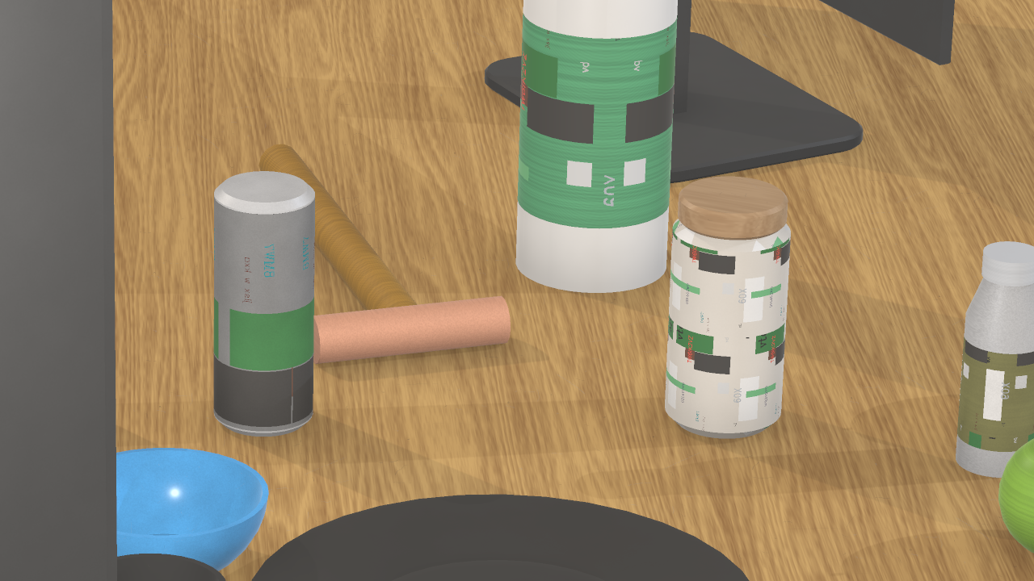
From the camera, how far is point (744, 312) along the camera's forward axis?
2.372 m

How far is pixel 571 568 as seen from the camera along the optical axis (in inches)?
88.48

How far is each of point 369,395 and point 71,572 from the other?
0.553 m

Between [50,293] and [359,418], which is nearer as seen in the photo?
[50,293]

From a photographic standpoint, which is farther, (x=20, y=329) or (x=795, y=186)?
(x=795, y=186)

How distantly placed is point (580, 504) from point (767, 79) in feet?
2.187

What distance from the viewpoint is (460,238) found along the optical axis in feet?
8.723

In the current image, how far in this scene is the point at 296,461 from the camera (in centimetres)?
236.5

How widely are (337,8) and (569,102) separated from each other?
1.696 feet

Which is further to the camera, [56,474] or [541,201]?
[541,201]

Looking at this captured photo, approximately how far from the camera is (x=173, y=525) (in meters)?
2.273

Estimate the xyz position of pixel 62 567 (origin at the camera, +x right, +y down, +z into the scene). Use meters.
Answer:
(-0.192, 0.117, 1.903)

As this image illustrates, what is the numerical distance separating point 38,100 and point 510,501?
1.787 feet

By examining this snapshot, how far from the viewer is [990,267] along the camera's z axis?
2337 millimetres

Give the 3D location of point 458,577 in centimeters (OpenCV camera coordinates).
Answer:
(-2.9, 14.2, 223.5)

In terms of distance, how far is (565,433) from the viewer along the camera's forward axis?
7.896ft

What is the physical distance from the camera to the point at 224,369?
238.3 cm
